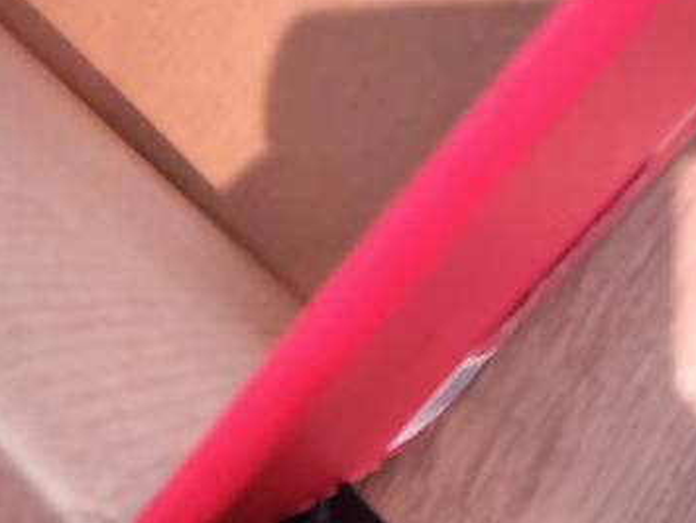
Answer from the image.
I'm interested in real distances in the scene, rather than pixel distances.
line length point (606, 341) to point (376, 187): 5.5 cm
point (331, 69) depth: 19.1 cm
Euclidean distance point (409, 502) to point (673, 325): 6.3 cm
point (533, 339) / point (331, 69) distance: 7.0 cm
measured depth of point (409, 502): 18.5 cm
